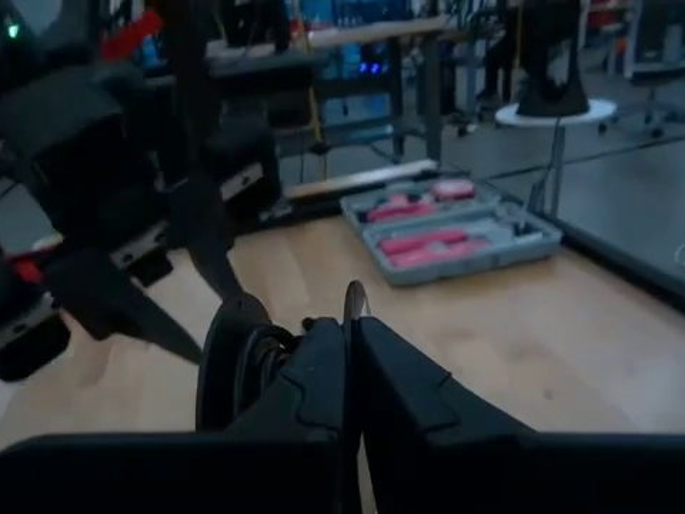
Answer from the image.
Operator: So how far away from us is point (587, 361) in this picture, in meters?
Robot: 0.383 m
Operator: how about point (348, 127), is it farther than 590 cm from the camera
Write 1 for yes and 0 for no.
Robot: 0
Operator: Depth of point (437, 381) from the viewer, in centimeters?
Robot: 7.4 cm
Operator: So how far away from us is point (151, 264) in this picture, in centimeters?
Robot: 24.8 cm
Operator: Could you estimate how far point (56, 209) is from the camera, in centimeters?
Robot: 21.0 cm
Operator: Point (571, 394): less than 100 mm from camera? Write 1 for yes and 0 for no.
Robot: 0
